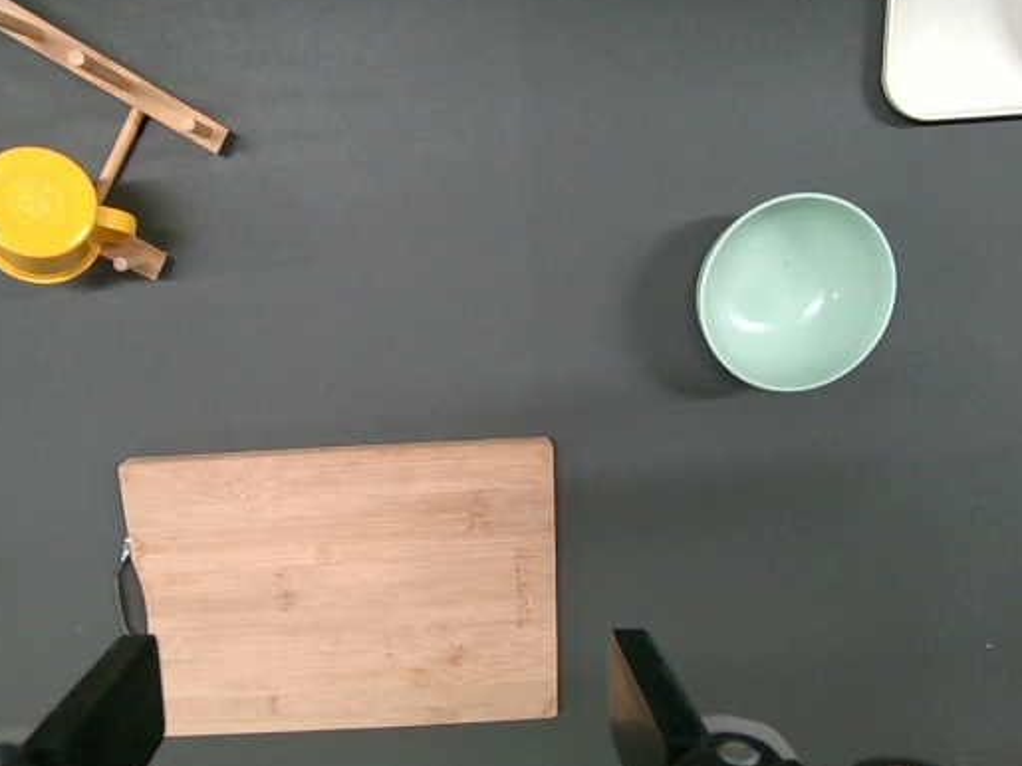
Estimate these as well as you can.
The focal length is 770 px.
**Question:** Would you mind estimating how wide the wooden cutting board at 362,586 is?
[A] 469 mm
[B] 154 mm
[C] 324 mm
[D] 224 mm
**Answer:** [C] 324 mm

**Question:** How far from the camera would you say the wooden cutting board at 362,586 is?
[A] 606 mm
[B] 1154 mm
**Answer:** [A] 606 mm

